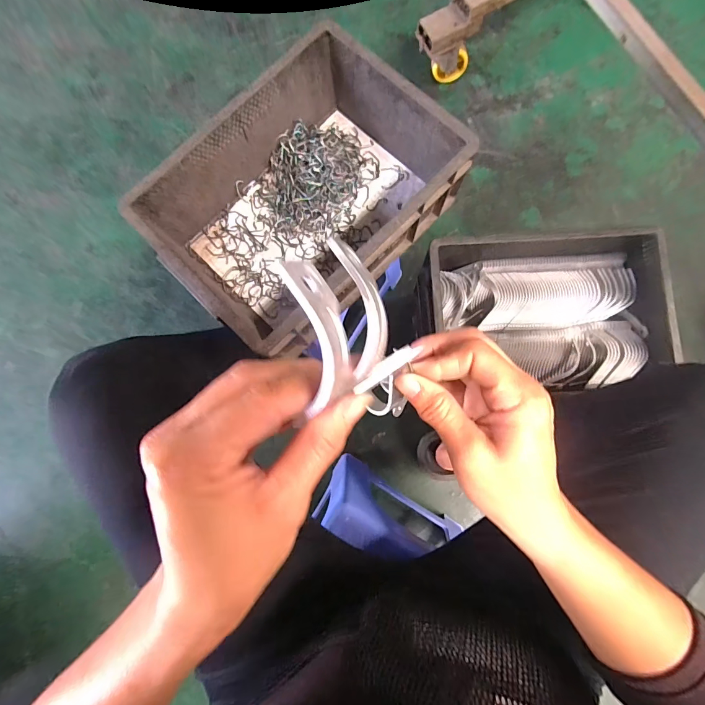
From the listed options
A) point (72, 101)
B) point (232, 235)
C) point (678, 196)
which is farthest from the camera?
point (72, 101)

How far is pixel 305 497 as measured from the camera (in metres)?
0.153

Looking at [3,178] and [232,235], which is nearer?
[232,235]

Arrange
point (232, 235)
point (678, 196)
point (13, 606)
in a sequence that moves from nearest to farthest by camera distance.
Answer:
point (232, 235) < point (13, 606) < point (678, 196)

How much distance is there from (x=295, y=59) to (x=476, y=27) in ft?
1.687

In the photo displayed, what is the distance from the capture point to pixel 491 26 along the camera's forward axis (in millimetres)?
870

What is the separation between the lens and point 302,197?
508 millimetres

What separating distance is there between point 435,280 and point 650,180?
630 millimetres

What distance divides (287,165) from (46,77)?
83.9cm

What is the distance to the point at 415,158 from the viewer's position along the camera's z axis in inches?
19.65

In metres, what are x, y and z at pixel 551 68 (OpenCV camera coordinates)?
(0.439, -0.626, 0.818)

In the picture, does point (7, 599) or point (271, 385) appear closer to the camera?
point (271, 385)

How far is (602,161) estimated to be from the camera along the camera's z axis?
792 millimetres

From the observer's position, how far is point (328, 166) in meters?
0.503

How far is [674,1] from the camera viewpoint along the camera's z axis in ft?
2.617

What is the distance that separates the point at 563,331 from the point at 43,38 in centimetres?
133.2

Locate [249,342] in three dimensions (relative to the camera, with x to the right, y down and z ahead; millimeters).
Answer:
(-105, -10, 378)

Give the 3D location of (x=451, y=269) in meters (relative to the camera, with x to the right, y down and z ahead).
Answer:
(0.166, -0.139, 0.624)

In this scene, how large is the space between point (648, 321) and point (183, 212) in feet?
2.232

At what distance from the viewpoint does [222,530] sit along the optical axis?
0.452ft

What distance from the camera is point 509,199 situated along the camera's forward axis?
0.786m

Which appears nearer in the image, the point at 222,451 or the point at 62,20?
the point at 222,451

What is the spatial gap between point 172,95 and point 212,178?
0.588m
